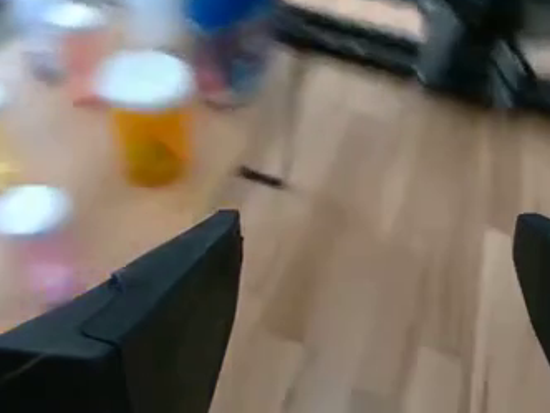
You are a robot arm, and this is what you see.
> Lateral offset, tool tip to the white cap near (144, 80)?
left 0.114 metres
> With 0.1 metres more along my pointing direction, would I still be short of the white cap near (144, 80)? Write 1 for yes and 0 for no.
1
